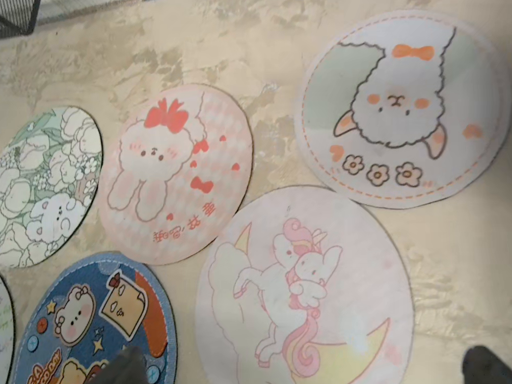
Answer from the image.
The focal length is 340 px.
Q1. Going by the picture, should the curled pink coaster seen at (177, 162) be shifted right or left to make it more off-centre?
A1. left

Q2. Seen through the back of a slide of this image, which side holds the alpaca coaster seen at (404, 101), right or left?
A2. left

